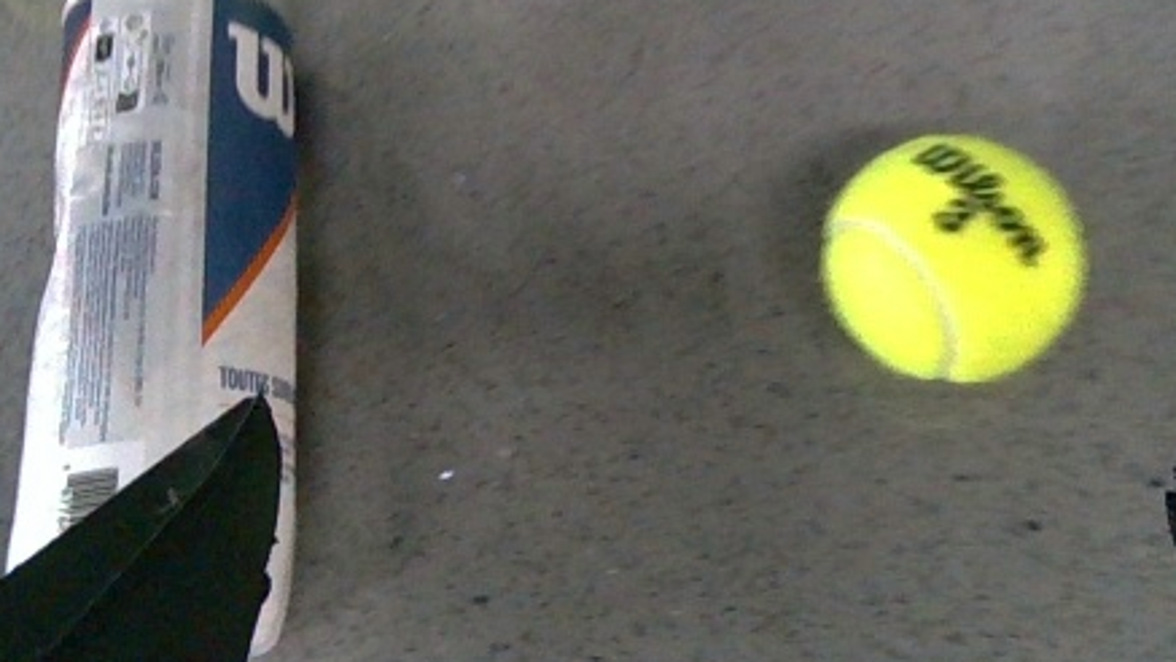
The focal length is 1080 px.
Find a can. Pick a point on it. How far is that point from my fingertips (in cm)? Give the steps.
Where the fingertips would meet: pixel (701, 436), depth ≈ 10.0 cm
Can: pixel (170, 302), depth ≈ 30.2 cm
Ahead = object depth - fingertip depth = 30.2 - 10.0 = 20.2 cm
Right of the fingertips ≈ -13.4 cm
Down from the fingertips ≈ 0.8 cm
Distance = √(ahead² + right² + down²) = √(20.2² + (-13.4)² + 0.8²) = 24.3 cm
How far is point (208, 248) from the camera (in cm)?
31.3
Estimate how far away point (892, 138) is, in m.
0.351
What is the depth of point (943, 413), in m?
0.311
